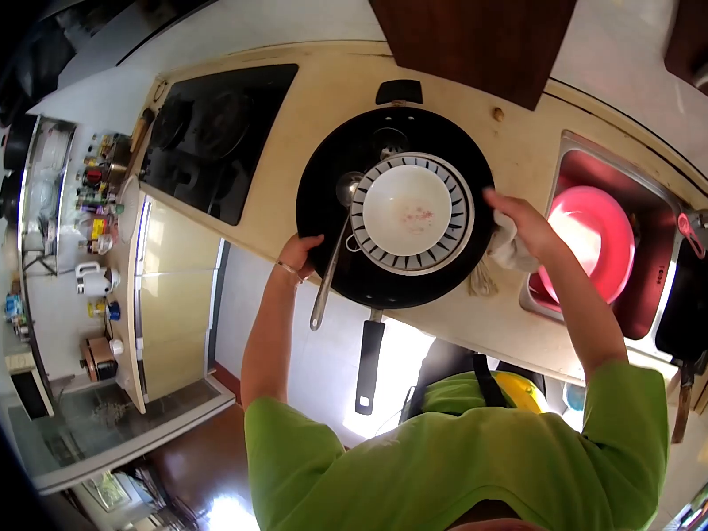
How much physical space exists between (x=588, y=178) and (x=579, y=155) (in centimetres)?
7.1

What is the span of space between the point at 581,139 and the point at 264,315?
0.655 m

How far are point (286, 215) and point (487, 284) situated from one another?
0.430 meters

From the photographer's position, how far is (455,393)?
1.369ft

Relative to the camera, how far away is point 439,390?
17.61 inches

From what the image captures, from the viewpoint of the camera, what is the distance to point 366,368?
419 millimetres

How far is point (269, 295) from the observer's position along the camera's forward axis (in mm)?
404

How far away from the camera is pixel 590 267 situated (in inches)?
20.57

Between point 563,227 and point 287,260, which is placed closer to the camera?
point 287,260

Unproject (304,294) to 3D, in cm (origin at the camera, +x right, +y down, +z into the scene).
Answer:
(-26.6, 15.8, 145.6)

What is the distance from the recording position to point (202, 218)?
0.643 m

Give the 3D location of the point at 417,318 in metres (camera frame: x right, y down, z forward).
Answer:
(0.112, 0.094, 0.471)

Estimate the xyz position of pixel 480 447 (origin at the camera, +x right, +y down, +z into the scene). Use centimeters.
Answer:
(12.3, 18.8, 20.9)

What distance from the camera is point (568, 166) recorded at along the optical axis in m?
0.444

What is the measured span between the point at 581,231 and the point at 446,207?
0.478 m

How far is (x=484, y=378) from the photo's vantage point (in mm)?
436

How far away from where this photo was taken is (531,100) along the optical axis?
1.140 ft

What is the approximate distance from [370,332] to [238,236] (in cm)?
39.6

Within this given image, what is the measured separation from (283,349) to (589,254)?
2.429 ft
